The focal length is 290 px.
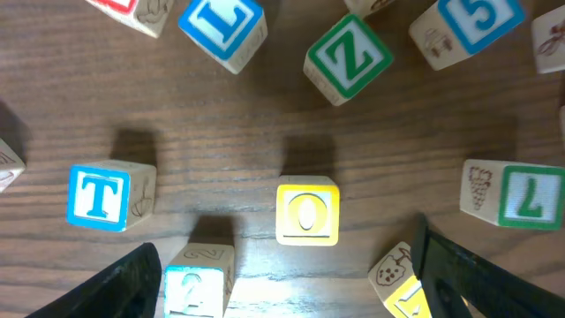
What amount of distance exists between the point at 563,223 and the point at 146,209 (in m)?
0.24

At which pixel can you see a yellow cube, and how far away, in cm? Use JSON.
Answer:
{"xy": [404, 287], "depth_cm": 13.9}

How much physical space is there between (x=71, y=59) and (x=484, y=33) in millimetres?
217

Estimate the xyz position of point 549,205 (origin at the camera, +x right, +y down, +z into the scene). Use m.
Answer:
(0.128, 0.023, 0.135)

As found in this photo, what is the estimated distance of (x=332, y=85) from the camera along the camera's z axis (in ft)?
0.44

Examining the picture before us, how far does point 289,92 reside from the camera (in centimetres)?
16.3

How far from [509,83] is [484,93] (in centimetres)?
1.5

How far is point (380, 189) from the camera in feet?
0.55

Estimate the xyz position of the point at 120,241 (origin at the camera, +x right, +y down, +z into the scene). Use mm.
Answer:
(-96, 51, 172)

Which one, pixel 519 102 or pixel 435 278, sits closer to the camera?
pixel 435 278

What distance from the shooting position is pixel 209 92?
0.16m

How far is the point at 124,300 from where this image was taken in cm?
7.4

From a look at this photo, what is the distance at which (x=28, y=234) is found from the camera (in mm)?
172

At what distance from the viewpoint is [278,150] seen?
166mm

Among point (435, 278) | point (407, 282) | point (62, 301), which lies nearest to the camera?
point (62, 301)

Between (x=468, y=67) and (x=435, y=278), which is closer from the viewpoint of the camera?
(x=435, y=278)

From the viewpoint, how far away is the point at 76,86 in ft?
0.54

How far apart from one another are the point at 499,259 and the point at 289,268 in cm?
12.5
